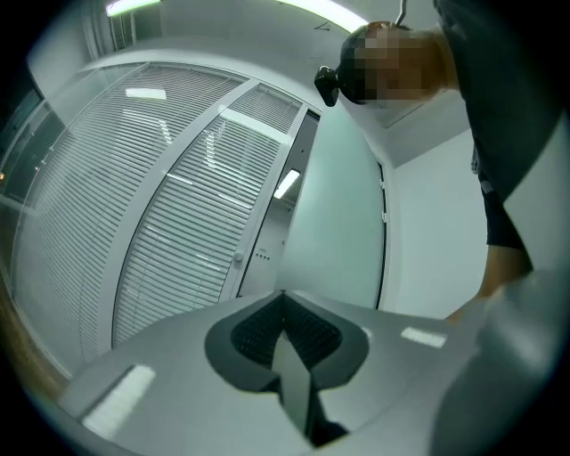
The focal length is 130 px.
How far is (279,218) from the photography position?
56.3cm

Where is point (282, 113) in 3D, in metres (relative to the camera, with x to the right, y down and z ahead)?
(-0.008, -0.695, 0.677)

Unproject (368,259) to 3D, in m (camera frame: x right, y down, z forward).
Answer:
(0.482, 0.187, 0.686)

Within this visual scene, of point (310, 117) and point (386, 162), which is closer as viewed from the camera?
point (310, 117)

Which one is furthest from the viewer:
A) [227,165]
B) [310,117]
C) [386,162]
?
[386,162]

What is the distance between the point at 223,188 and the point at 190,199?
0.130m

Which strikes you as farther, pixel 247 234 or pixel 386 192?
pixel 386 192

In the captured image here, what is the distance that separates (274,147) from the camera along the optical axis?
1.959ft

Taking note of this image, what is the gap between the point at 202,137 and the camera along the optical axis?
467mm

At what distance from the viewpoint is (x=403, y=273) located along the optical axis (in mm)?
739

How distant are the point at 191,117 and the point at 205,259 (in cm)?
66.1

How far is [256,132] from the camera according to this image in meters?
0.579

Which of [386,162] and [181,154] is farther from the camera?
[386,162]

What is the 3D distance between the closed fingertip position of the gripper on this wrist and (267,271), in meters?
0.402

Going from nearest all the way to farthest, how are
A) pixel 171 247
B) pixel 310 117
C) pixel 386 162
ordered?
pixel 171 247 → pixel 310 117 → pixel 386 162

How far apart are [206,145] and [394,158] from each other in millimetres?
1707

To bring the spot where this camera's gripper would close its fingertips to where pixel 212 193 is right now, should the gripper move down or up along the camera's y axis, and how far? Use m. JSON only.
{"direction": "up", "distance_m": 0.176}

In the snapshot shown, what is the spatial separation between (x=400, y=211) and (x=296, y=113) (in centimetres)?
109.1

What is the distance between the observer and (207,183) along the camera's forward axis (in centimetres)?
45.2

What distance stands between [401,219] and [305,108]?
1.128 meters

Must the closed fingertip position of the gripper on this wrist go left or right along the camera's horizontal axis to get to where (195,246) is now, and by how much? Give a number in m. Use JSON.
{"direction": "left", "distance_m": 0.304}

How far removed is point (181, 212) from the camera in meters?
0.397

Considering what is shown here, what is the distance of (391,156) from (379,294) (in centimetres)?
137.5

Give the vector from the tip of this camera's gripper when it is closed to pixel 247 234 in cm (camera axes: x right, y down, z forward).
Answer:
(-14.1, -2.6, 36.3)

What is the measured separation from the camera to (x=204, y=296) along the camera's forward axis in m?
0.377

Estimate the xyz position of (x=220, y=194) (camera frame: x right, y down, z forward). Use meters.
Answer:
(-0.237, -0.121, 0.465)

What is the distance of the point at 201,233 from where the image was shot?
1.362 ft
